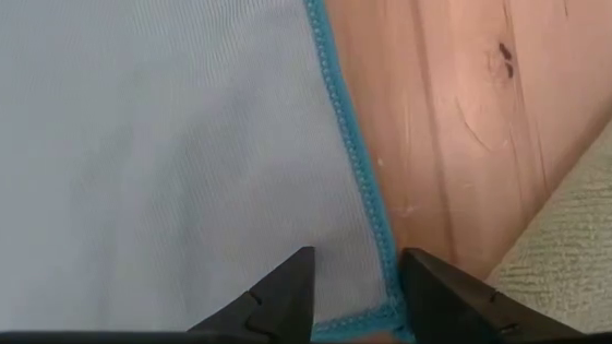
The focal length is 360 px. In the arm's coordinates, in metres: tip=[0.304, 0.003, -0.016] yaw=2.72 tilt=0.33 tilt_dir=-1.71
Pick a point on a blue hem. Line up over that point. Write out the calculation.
Blue hem: at (384, 318)
Spot straight below the gripper: (360, 260)
Offset right in the picture ≈ 0.008 m
Offset up in the picture ≈ -0.017 m
Picture right, in the arm's axes = (cos(yaw), sin(yaw)) = (cos(2.72), sin(2.72)) = (-0.912, 0.409)
Picture up, in the arm's axes = (-sin(yaw), cos(yaw)) = (-0.409, -0.912)
Move = offset right × picture right + offset up × picture up = 0.008 × (-0.912, 0.409) + (-0.017) × (-0.409, -0.912) = (0.000, 0.019) m
Target = tip + move = (0.304, 0.003) + (0.000, 0.019) = (0.304, 0.022) m
Length of the move = √(0.000² + 0.019²) = 0.019 m
Lined up already (within 0.02 m)? 0.019 < 0.02, so yes
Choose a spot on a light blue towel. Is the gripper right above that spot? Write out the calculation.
Light blue towel: at (174, 165)
Spot straight below the gripper: (360, 260)
Offset right in the picture ≈ -0.058 m
Offset up in the picture ≈ 0.029 m
Picture right, in the arm's axes = (cos(yaw), sin(yaw)) = (cos(2.72), sin(2.72)) = (-0.912, 0.409)
Picture up, in the arm's axes = (-sin(yaw), cos(yaw)) = (-0.409, -0.912)
Move = offset right × picture right + offset up × picture up = -0.058 × (-0.912, 0.409) + 0.029 × (-0.409, -0.912) = (0.041, -0.050) m
Target = tip + move = (0.304, 0.003) + (0.041, -0.050) = (0.345, -0.047) m
Length of the move = √(0.041² + (-0.050)²) = 0.065 m
Lined up (within 0.02 m)? 0.065 ≥ 0.02, so no
